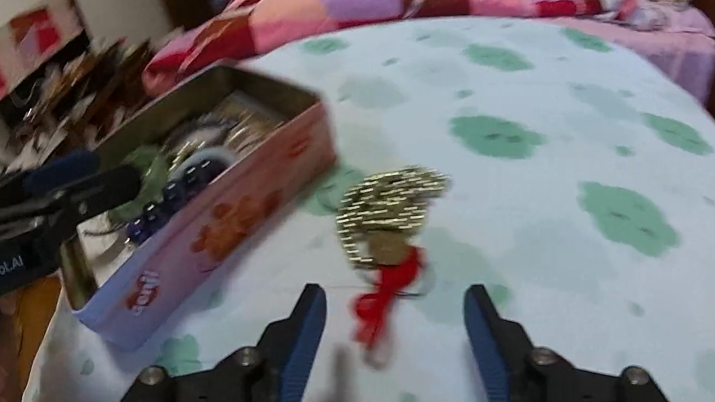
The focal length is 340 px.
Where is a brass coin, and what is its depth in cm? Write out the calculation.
Pixel: (389, 249)
Endpoints: (368, 248), (411, 248)
Size in the image = 411 - 368 = 43 px
Real size ≈ 2.1 cm
Distance = focal length * real size / size in the image = 340 * 2.1 / 43 = 16.6 cm
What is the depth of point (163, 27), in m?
2.26
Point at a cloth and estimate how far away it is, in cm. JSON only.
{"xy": [611, 220], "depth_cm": 16.1}
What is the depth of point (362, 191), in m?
0.19
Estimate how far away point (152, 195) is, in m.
0.18
